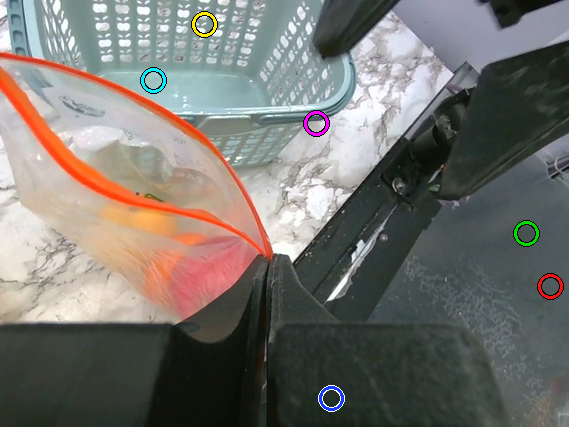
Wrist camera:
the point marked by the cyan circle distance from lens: 47 cm.
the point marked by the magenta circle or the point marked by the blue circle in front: The point marked by the blue circle.
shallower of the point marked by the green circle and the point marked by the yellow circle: The point marked by the yellow circle.
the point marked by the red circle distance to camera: 62 cm.
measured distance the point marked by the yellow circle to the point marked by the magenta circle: 21 cm.
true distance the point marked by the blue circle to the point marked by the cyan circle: 52 cm.
